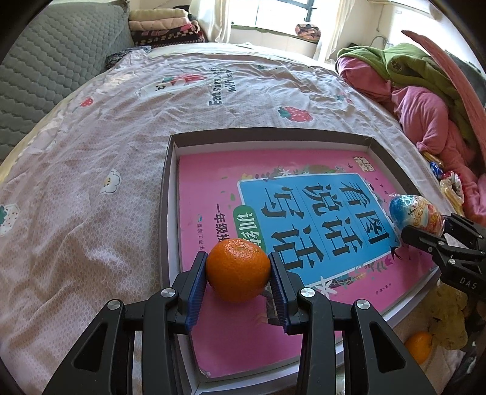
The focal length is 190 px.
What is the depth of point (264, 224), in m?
0.158
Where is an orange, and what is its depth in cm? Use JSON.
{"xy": [237, 265], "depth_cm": 9.5}
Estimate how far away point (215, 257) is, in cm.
10.1
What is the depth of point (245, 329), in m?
0.107
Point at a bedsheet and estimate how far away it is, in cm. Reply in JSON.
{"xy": [80, 195], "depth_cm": 14.5}
